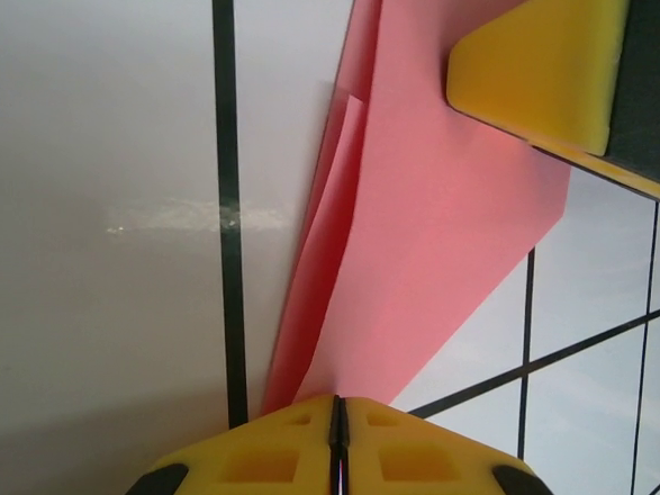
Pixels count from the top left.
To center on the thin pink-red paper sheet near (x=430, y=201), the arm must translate right.
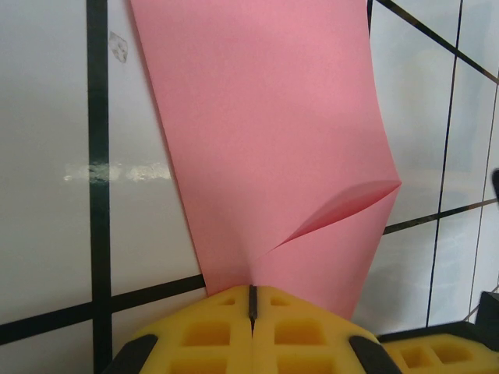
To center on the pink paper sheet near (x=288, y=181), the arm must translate right.
